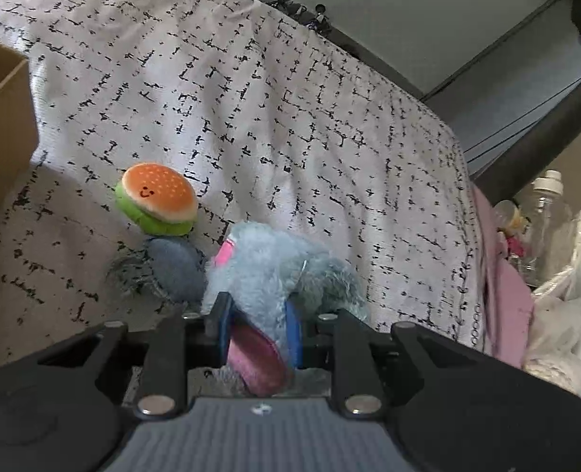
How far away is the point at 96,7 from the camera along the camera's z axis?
27.4 centimetres

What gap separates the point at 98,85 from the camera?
0.25m

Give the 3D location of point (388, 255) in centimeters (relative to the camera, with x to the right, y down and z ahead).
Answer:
(10.3, 2.1, 36.3)

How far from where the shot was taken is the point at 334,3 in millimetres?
1184

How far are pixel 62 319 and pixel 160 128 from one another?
0.18 m

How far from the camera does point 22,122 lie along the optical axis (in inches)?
5.95

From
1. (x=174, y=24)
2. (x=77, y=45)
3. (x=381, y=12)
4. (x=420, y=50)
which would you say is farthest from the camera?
(x=420, y=50)

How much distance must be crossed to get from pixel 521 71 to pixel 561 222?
83.4 cm

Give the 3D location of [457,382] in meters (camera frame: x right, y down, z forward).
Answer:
(0.036, 0.031, 0.066)

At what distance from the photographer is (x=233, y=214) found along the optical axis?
0.917 feet

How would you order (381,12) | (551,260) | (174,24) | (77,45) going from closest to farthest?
(77,45), (174,24), (551,260), (381,12)

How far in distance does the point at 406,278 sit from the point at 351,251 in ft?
0.26

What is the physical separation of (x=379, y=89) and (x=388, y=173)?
0.15 m

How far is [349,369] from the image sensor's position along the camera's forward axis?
76 millimetres

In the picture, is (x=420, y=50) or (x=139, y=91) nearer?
(x=139, y=91)

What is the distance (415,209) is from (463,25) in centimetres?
124.3

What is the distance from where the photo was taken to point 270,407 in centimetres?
6.2

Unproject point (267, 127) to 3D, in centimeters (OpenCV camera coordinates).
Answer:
(-2.1, -10.6, 33.5)

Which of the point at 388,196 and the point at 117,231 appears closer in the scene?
the point at 117,231

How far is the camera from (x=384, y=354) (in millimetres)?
92

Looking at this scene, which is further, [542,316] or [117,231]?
[542,316]

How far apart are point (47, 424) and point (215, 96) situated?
32.1 centimetres

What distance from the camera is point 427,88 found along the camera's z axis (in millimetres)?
1472
